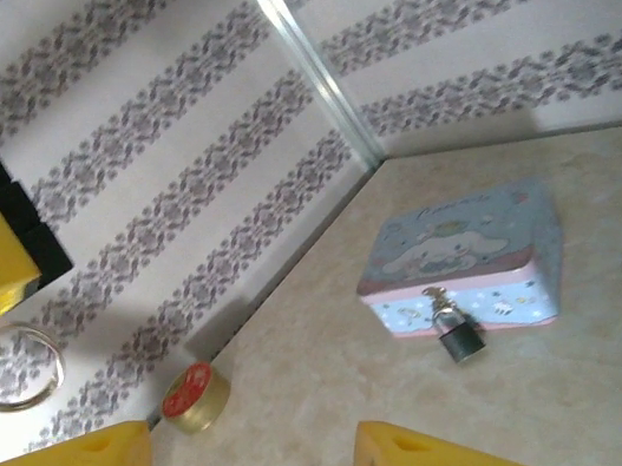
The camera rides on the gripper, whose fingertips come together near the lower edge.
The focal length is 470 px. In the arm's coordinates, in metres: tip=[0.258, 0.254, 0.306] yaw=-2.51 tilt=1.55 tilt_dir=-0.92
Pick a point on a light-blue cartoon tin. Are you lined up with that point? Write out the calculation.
Light-blue cartoon tin: at (463, 253)
Going straight down, the gripper lands: below the image
Error right in the image ≈ 0.090 m
Error up in the image ≈ 0.326 m
Image right, in the arm's axes = (cos(yaw), sin(yaw)) = (cos(-2.51), sin(-2.51)) = (-0.807, -0.590)
Image up, in the arm's axes = (-sin(yaw), cos(yaw)) = (0.590, -0.807)
Move = error right · image right + error up · image up = 0.090 · (-0.807, -0.590) + 0.326 · (0.590, -0.807) = (0.120, -0.316) m
New position = tip + move = (0.258, 0.254) + (0.120, -0.316) = (0.378, -0.062) m
Length of the move = √(0.120² + (-0.316)²) = 0.338 m
Lined up (within 0.02 m)? 0.338 ≥ 0.02, so no
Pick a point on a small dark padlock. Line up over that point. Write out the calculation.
Small dark padlock: at (458, 335)
Going straight down, the gripper lands: below the image
Error right in the image ≈ 0.044 m
Error up in the image ≈ 0.290 m
Image right, in the arm's axes = (cos(yaw), sin(yaw)) = (cos(-2.51), sin(-2.51)) = (-0.807, -0.590)
Image up, in the arm's axes = (-sin(yaw), cos(yaw)) = (0.590, -0.807)
Move = error right · image right + error up · image up = 0.044 · (-0.807, -0.590) + 0.290 · (0.590, -0.807) = (0.136, -0.260) m
New position = tip + move = (0.258, 0.254) + (0.136, -0.260) = (0.394, -0.006) m
Length of the move = √(0.136² + (-0.260)²) = 0.293 m
Lined up before the move (within 0.02 m)? 0.293 ≥ 0.02, so no
